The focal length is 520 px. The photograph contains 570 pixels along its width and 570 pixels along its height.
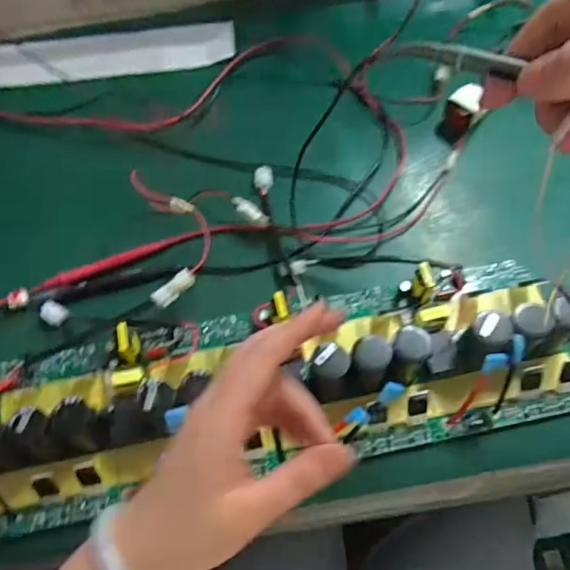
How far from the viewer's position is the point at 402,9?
0.601 metres

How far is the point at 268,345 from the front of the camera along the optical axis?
255 mm

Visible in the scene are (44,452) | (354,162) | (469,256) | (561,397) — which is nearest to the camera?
(44,452)

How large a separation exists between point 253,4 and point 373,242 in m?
0.310

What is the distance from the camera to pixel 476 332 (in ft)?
1.270

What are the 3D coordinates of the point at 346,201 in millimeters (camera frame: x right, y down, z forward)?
(58, -77, 503)

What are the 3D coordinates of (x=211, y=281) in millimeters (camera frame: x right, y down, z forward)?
(-65, -2, 459)

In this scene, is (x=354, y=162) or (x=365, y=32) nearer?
(x=354, y=162)

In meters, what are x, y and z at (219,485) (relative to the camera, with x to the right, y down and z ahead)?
(-0.031, 0.094, 0.235)

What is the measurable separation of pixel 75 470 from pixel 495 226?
0.410 m

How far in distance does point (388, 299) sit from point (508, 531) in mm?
352

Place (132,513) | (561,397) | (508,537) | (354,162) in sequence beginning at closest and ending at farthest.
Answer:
(132,513) → (561,397) → (354,162) → (508,537)

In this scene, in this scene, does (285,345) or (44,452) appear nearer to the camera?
(285,345)

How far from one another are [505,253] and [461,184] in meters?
0.083

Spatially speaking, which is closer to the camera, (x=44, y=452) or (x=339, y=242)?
(x=44, y=452)

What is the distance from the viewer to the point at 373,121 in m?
0.543

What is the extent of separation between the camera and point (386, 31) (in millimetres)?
615

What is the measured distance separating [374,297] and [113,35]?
1.294ft

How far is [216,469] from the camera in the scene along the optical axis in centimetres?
23.7

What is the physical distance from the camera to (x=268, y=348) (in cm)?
25.4

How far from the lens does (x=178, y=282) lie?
16.73 inches

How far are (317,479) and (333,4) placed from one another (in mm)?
539

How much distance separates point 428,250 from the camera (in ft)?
1.563
